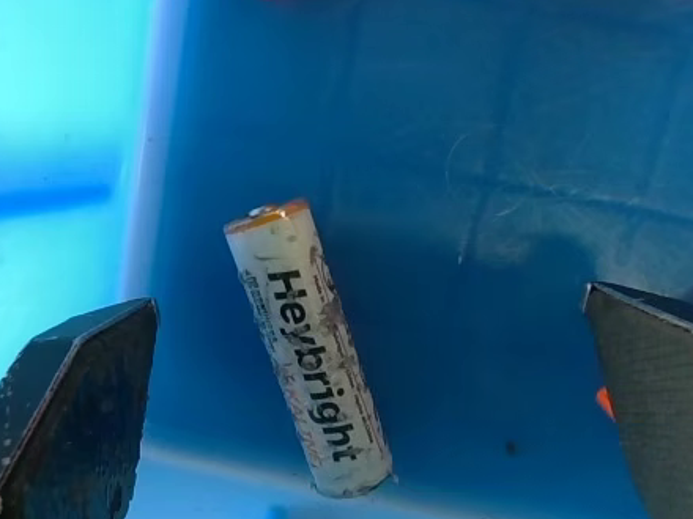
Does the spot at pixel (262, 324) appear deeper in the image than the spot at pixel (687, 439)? yes
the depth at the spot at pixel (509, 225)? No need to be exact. 11 centimetres
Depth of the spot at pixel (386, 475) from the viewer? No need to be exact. 11 centimetres
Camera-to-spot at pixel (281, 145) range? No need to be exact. 11 centimetres
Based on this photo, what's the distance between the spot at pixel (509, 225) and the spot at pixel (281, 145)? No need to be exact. 4 centimetres
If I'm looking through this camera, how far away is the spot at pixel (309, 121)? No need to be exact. 11 centimetres
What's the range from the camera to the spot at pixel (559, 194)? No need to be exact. 11 centimetres
